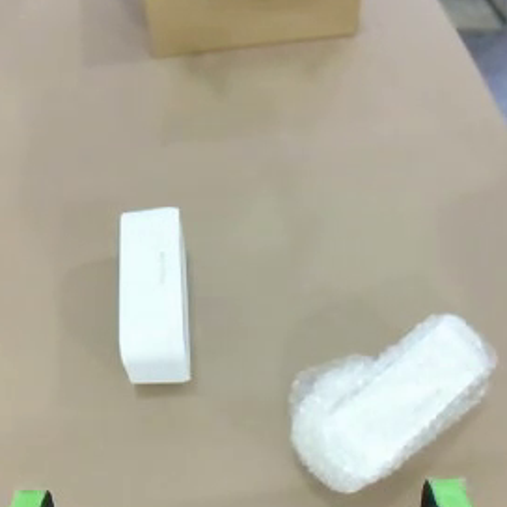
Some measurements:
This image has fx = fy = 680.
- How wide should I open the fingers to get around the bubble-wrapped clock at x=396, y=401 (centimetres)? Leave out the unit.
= 7.2
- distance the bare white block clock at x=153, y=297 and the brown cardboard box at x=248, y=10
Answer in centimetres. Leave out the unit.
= 37.9
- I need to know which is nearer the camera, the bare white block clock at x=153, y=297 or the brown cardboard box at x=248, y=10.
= bare white block clock
